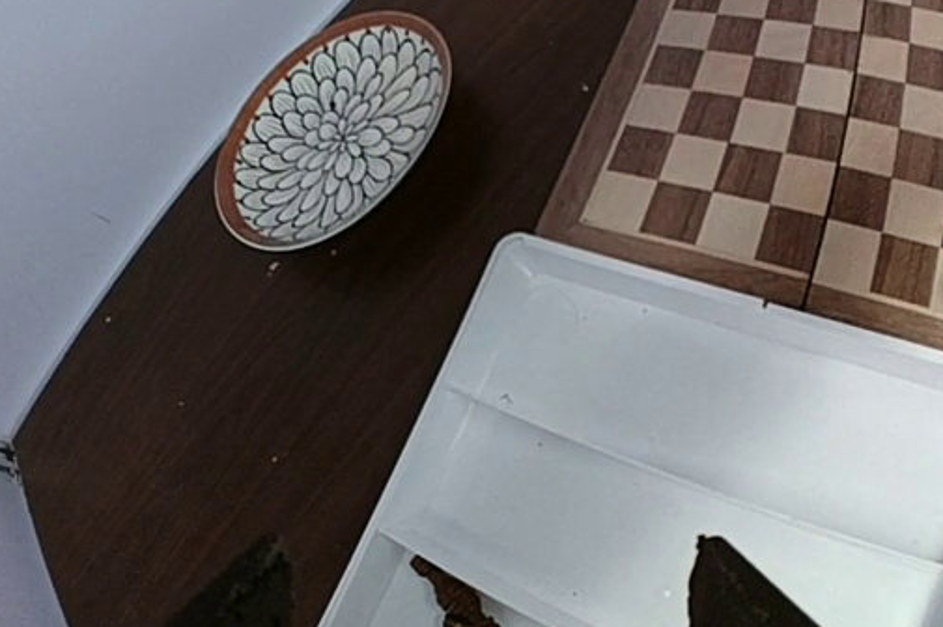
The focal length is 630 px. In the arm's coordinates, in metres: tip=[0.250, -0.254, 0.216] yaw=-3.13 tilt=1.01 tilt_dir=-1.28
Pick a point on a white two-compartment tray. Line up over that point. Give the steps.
White two-compartment tray: at (620, 411)
Where the gripper would land: (666, 570)
Error right in the image ≈ -0.017 m
Error up in the image ≈ 0.078 m
Image right, in the arm's axes = (cos(yaw), sin(yaw)) = (cos(-3.13), sin(-3.13)) = (-1.000, -0.012)
Image up, in the arm's axes = (-sin(yaw), cos(yaw)) = (0.012, -1.000)
Move = error right * image right + error up * image up = -0.017 * (-1.000, -0.012) + 0.078 * (0.012, -1.000) = (0.018, -0.078) m
Goal = tip + move = (0.250, -0.254) + (0.018, -0.078) = (0.268, -0.332) m
Distance to move = sqrt(0.018^2 + (-0.078)^2) = 0.080 m
Already lined up (within 0.02 m)? 0.080 >= 0.02, so no
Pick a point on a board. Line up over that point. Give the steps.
Board: at (774, 150)
Where the gripper would land: (666, 570)
Error right in the image ≈ 0.081 m
Error up in the image ≈ 0.190 m
Image right, in the arm's axes = (cos(yaw), sin(yaw)) = (cos(-3.13), sin(-3.13)) = (-1.000, -0.012)
Image up, in the arm's axes = (-sin(yaw), cos(yaw)) = (0.012, -1.000)
Move = error right * image right + error up * image up = 0.081 * (-1.000, -0.012) + 0.190 * (0.012, -1.000) = (-0.079, -0.191) m
Goal = tip + move = (0.250, -0.254) + (-0.079, -0.191) = (0.171, -0.445) m
Distance to move = sqrt((-0.079)^2 + (-0.191)^2) = 0.207 m
Already lined up (within 0.02 m)? 0.207 >= 0.02, so no
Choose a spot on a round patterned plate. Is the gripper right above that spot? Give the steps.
Round patterned plate: at (342, 118)
Where the gripper would land: (666, 570)
Error right in the image ≈ -0.203 m
Error up in the image ≈ 0.318 m
Image right, in the arm's axes = (cos(yaw), sin(yaw)) = (cos(-3.13), sin(-3.13)) = (-1.000, -0.012)
Image up, in the arm's axes = (-sin(yaw), cos(yaw)) = (0.012, -1.000)
Move = error right * image right + error up * image up = -0.203 * (-1.000, -0.012) + 0.318 * (0.012, -1.000) = (0.207, -0.316) m
Goal = tip + move = (0.250, -0.254) + (0.207, -0.316) = (0.457, -0.570) m
Distance to move = sqrt(0.207^2 + (-0.316)^2) = 0.378 m
Lined up (within 0.02 m)? 0.378 >= 0.02, so no
